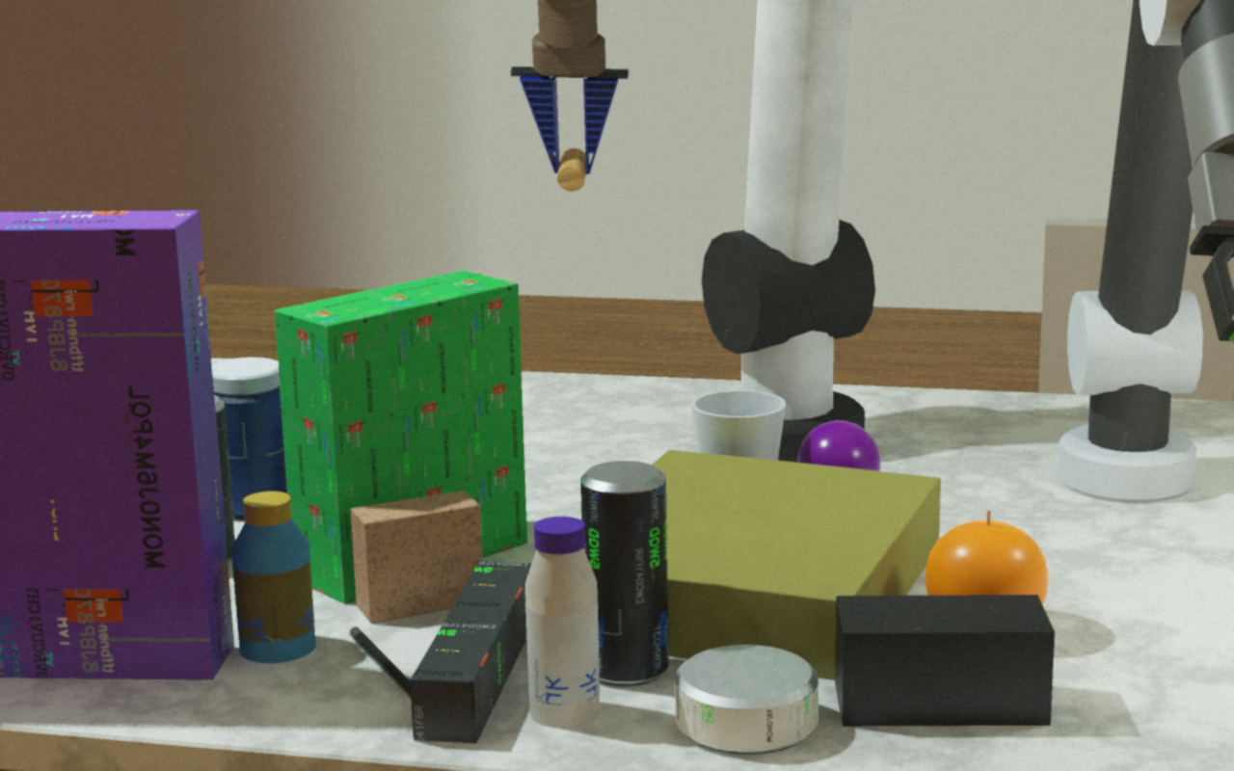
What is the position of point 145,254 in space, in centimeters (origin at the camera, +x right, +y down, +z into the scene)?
(-28.2, -7.8, 117.3)

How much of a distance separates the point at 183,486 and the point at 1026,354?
4325mm

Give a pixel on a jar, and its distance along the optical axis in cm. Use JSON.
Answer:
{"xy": [252, 426], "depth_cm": 150.8}

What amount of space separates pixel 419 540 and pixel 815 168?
47.0 cm

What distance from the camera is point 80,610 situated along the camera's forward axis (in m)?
1.241

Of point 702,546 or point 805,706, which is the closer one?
point 805,706

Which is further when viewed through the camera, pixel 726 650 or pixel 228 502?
pixel 228 502

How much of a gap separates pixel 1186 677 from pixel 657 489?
35.2cm

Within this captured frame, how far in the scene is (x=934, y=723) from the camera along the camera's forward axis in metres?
1.165

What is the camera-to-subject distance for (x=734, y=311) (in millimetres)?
1623

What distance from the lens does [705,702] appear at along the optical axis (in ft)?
3.713

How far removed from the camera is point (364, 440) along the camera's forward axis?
1.349 m

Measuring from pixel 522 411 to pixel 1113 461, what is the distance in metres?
0.465

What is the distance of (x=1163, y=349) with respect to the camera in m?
1.505

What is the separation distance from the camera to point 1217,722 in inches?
45.79

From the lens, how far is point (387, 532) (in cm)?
131.9

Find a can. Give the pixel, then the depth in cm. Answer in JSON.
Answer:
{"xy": [629, 568], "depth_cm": 120.1}

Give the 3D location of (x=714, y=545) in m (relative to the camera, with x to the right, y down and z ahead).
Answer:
(0.065, 0.106, 1.309)
